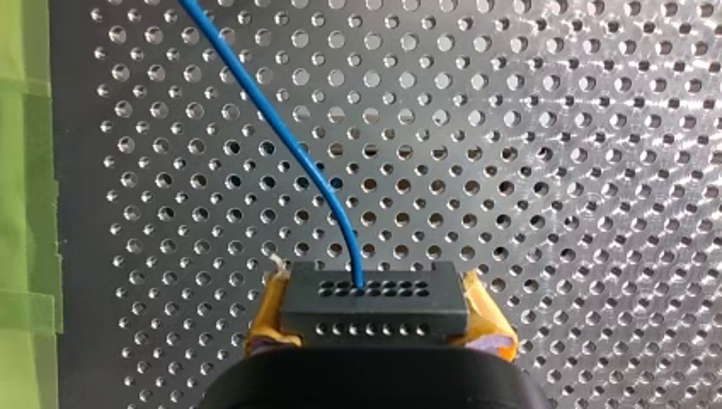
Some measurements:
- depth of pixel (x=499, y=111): 0.291m
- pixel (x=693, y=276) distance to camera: 0.315m
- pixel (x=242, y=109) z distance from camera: 0.291m
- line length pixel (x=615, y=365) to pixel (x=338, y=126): 0.231m
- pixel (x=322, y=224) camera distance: 0.306m
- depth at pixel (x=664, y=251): 0.311m
